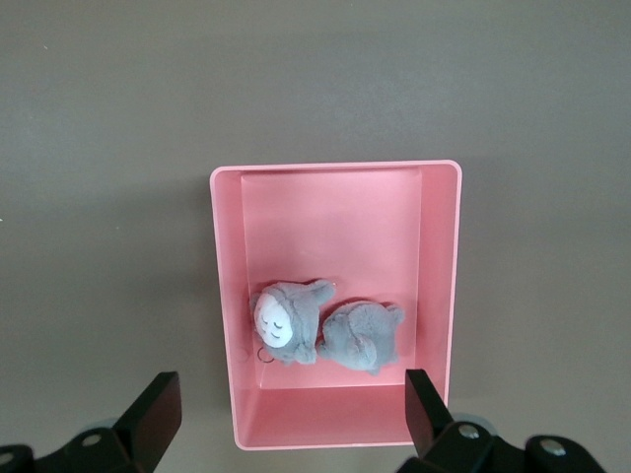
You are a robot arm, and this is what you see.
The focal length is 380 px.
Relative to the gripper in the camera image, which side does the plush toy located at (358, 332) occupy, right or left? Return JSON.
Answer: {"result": "right"}
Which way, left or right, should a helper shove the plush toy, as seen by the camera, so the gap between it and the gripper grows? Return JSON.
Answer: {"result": "right"}
